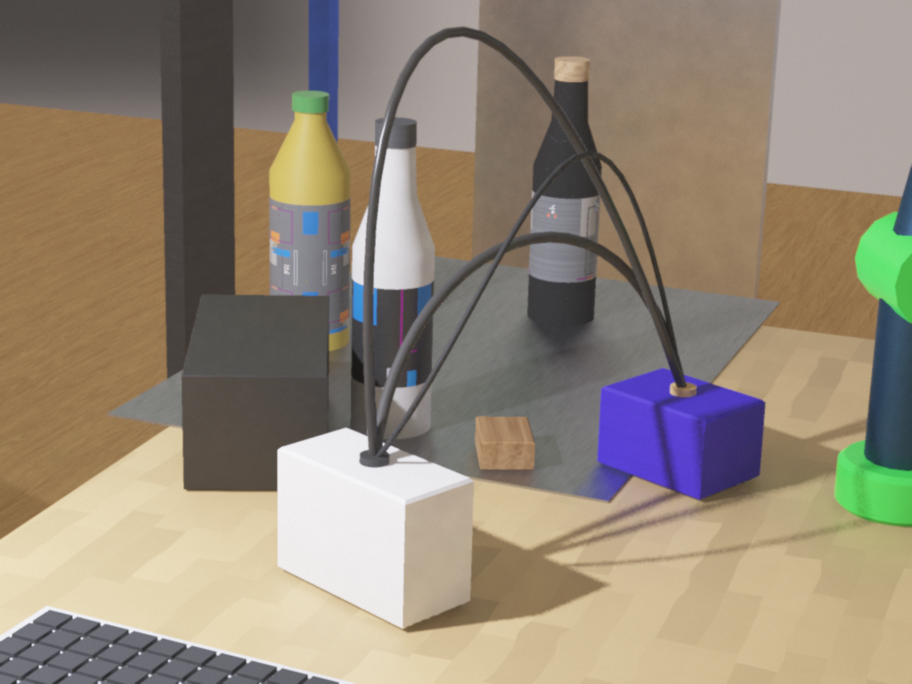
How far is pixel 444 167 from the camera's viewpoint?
237.72 inches

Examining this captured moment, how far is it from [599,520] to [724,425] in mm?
112

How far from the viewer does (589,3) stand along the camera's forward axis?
357.5cm

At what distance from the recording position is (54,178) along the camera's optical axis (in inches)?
226.44

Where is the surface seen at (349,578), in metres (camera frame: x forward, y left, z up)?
(1.134, 0.063, -0.140)

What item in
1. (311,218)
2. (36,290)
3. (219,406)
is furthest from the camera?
(36,290)

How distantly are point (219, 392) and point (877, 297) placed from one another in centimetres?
44.6

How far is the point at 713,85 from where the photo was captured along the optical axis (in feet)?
11.608

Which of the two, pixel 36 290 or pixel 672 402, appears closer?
pixel 672 402

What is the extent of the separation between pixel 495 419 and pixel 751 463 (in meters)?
0.187

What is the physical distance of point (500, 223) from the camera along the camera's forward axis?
376.1cm

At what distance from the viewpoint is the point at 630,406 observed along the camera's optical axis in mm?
1336

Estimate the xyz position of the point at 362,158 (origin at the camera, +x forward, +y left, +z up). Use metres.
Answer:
(6.129, 0.302, 0.587)

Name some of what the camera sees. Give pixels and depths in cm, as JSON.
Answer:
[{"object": "block", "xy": [504, 443], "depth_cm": 134.6}, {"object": "box", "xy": [252, 386], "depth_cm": 128.2}]

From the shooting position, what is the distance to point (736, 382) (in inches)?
61.25

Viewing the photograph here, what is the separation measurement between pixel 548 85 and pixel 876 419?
2427 mm

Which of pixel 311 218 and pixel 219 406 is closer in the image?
pixel 219 406

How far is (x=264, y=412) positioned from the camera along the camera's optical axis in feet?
4.225
